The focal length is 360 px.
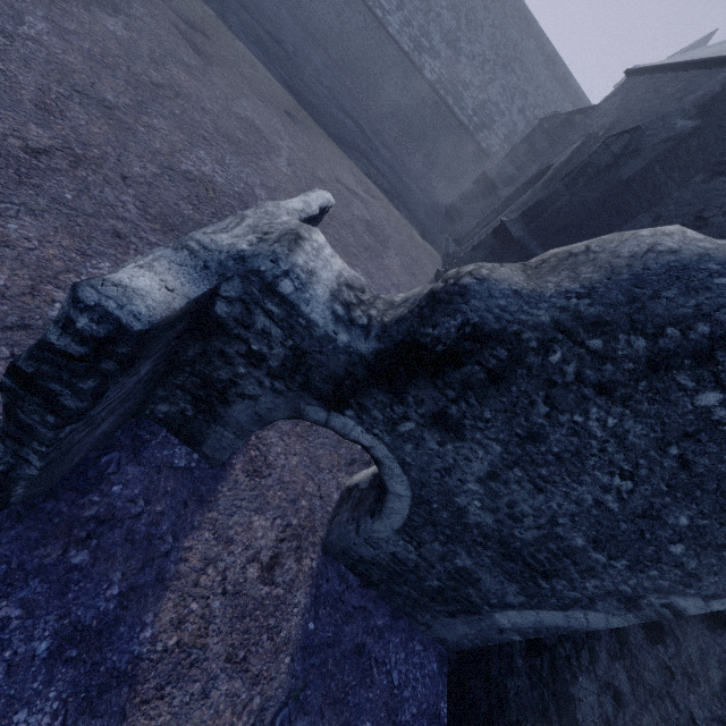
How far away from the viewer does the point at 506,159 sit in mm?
15031

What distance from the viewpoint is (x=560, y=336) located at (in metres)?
1.88

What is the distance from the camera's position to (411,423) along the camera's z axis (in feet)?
7.96

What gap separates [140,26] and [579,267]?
29.8ft

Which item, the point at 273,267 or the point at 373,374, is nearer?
the point at 273,267

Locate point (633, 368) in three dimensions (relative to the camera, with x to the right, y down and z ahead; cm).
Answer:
(139, 3, 186)

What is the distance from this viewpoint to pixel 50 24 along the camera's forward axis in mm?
4977

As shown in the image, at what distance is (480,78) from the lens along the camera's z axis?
68.6ft

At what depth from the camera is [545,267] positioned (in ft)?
7.20

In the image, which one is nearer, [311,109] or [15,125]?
[15,125]

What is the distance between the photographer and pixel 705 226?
6012 mm

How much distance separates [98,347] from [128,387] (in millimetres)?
541

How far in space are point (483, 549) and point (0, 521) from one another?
326cm

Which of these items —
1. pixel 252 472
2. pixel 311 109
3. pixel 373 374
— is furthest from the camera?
pixel 311 109

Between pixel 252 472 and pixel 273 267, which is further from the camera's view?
pixel 252 472

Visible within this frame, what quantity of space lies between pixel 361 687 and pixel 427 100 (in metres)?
25.0

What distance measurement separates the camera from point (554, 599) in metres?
2.98

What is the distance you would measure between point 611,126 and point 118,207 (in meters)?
13.2

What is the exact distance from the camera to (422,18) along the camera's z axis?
64.4 feet

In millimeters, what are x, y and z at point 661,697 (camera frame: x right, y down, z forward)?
(2065, 2308, 2508)

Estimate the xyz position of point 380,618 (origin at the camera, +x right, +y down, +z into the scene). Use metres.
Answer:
(0.17, 2.48, 3.52)

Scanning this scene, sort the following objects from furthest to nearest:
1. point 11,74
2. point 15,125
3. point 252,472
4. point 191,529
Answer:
point 11,74, point 15,125, point 252,472, point 191,529

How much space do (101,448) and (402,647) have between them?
3.25 meters
